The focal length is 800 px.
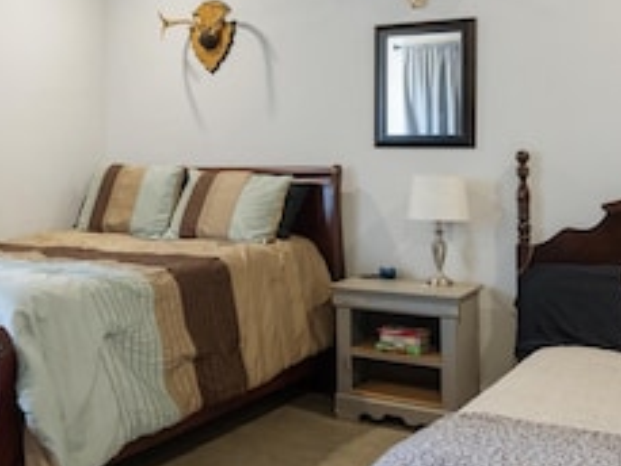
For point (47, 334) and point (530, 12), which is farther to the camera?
point (530, 12)

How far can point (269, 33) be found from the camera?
446cm

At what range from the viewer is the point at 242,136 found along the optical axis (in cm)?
457

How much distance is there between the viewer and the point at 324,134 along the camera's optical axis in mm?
4353

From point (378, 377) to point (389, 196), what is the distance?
93cm

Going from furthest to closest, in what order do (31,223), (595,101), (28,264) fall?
(31,223), (595,101), (28,264)

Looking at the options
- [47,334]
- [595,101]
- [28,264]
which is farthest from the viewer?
[595,101]

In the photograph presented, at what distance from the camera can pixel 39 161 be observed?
4540 millimetres

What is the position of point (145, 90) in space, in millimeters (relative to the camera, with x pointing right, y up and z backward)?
(-1048, 896, -4864)

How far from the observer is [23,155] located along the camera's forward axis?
14.5ft

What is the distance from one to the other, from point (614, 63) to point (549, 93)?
290 mm

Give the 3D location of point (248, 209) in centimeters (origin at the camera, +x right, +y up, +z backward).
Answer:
(-34, 12, -408)

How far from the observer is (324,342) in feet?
13.8

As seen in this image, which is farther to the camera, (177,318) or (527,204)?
(527,204)

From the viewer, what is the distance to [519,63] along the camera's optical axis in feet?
12.7

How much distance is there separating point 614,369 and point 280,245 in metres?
1.60

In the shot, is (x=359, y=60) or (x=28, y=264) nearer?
(x=28, y=264)

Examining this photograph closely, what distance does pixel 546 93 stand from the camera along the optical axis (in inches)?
151

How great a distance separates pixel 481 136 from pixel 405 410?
134cm

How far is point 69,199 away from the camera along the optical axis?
4.80 metres

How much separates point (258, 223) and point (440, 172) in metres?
0.93

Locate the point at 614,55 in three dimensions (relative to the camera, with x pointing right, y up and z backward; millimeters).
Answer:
(1297, 787, -3679)

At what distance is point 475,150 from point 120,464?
86.4 inches
